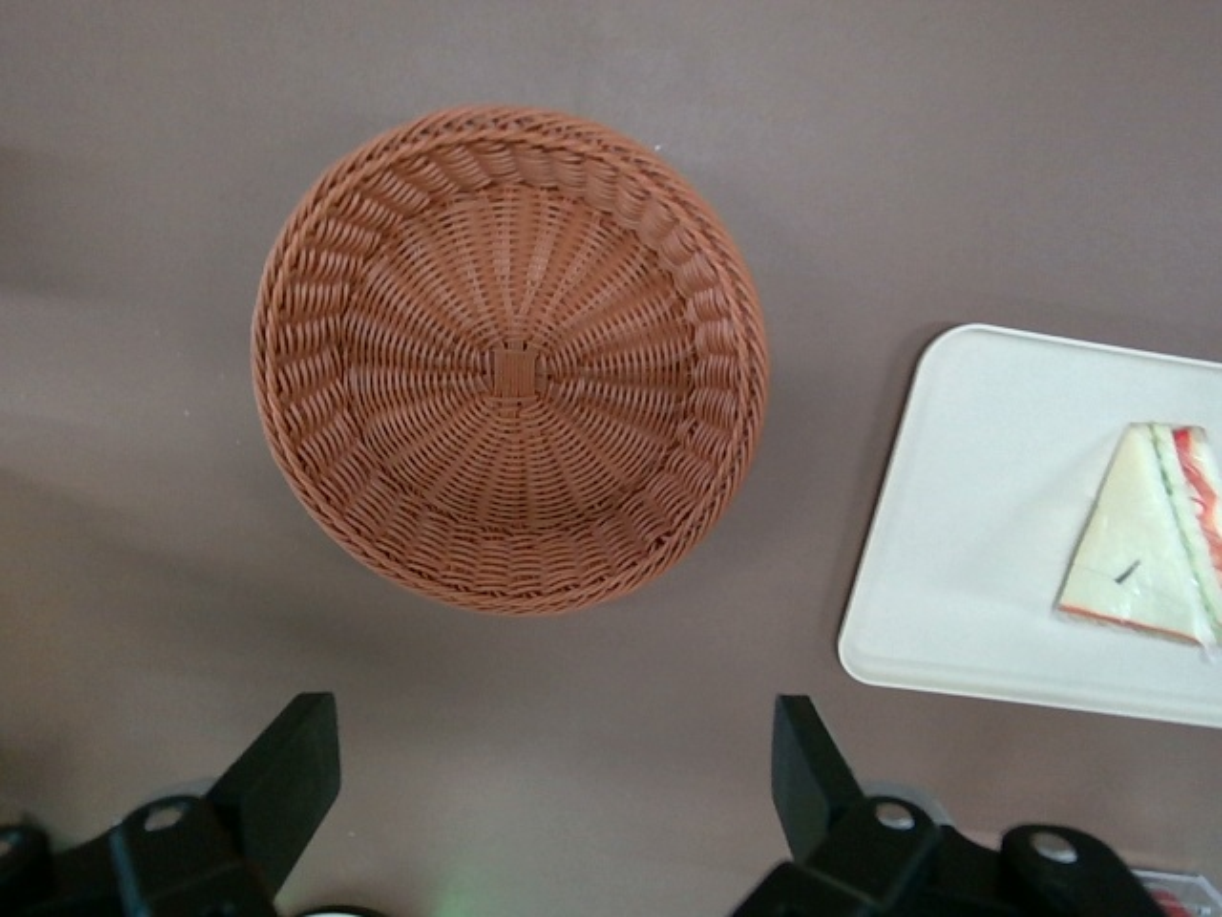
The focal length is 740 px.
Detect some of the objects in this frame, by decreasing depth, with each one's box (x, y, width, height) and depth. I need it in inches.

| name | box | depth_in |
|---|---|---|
| wrapped sandwich | [1058, 422, 164, 226] | 20.4 |
| white rectangular tray | [840, 325, 382, 403] | 19.3 |
| brown wicker basket | [252, 107, 516, 506] | 18.0 |

